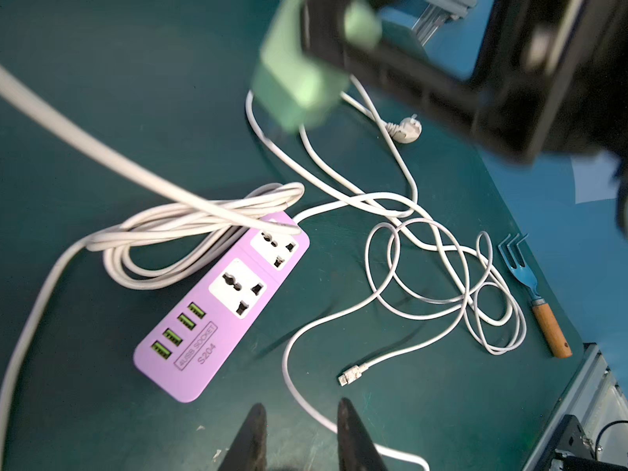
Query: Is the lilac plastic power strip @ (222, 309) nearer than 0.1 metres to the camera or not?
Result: Nope.
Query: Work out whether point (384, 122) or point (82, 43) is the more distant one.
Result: Point (384, 122).
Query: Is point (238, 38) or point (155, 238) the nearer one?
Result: Point (155, 238).
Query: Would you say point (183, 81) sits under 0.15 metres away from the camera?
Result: Nope.
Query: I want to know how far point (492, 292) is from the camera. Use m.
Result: Around 0.407 metres.
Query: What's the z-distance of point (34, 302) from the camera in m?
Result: Around 0.155 metres.
